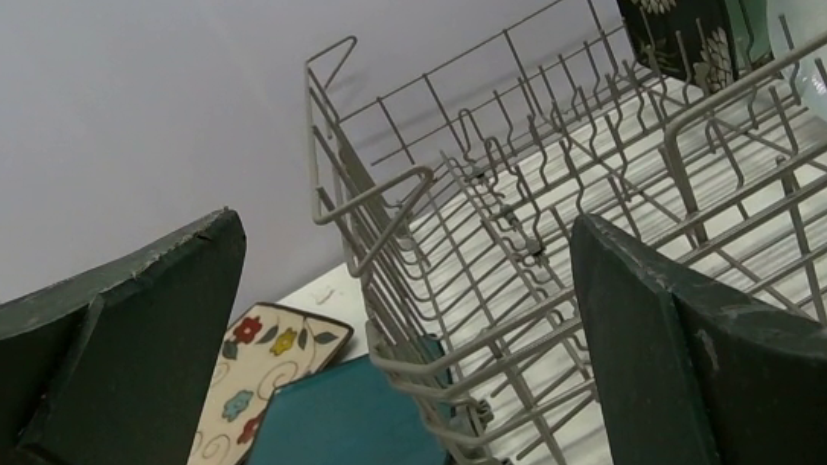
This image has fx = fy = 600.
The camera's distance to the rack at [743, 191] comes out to 29.2 cm.
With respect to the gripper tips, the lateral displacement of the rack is 16.1 cm to the right.
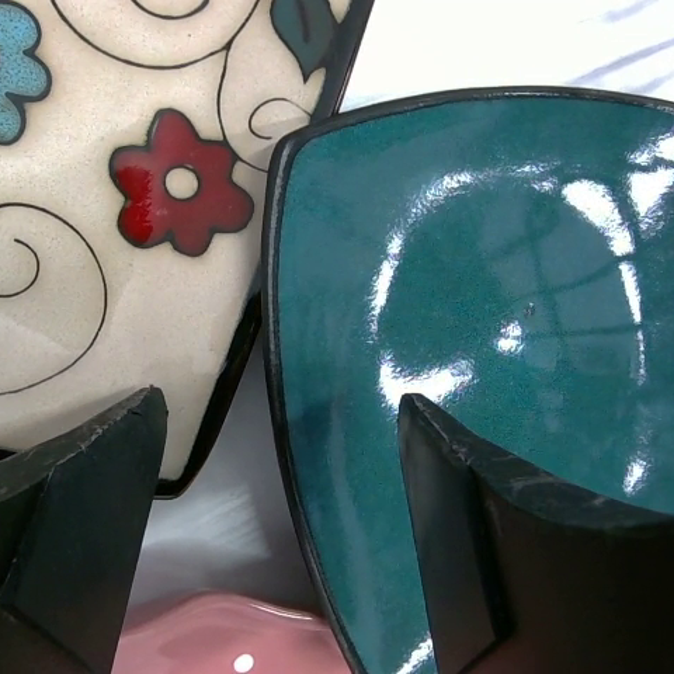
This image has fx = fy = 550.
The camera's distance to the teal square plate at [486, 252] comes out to 17.8 cm.
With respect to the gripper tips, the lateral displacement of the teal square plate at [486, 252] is 6.5 cm to the right.
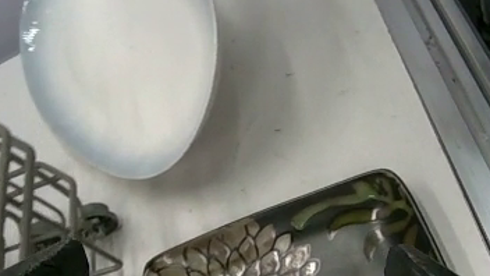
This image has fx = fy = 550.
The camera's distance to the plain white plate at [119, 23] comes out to 45.5 cm.
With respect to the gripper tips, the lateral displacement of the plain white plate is 10.8 cm to the left.
